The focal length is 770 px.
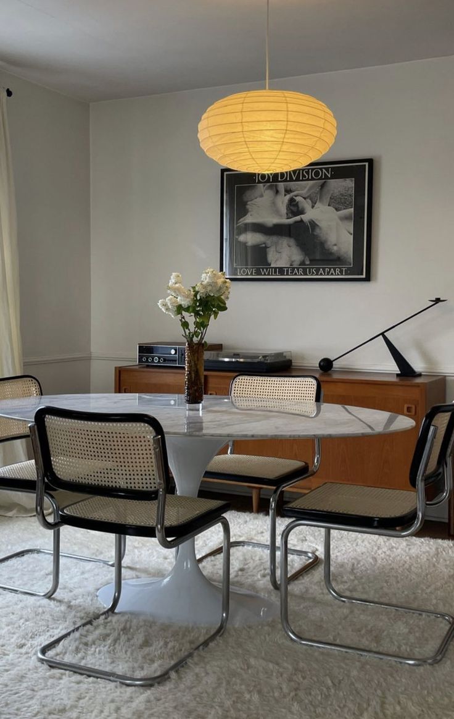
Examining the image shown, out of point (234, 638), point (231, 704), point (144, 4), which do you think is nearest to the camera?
point (231, 704)

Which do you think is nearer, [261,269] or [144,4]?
[144,4]

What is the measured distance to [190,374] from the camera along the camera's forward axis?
303cm

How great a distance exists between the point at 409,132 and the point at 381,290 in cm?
89

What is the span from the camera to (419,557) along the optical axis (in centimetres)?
349

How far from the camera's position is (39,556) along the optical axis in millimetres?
3467

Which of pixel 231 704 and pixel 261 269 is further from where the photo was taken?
pixel 261 269

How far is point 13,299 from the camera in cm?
433

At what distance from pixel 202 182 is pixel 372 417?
104 inches

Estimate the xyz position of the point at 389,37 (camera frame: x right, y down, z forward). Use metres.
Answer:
(0.81, -1.61, 3.83)

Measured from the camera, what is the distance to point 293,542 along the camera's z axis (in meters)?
3.74

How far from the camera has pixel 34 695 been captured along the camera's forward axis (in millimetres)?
2188

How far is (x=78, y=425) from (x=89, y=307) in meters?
3.11

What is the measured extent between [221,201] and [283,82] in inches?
31.4

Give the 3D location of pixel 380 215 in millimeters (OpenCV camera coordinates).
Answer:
(880, -820, 4379)

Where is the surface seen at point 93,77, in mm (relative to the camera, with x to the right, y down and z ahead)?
(-799, -1685, 4582)

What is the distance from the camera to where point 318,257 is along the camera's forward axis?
14.8 ft

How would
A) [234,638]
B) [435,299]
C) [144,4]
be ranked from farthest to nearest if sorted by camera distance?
[435,299], [144,4], [234,638]

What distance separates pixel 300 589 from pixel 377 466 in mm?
1078

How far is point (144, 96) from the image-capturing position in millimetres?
5004

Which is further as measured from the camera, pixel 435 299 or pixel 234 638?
pixel 435 299

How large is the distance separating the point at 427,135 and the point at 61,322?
2.54 m

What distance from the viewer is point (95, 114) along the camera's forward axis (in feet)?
17.0
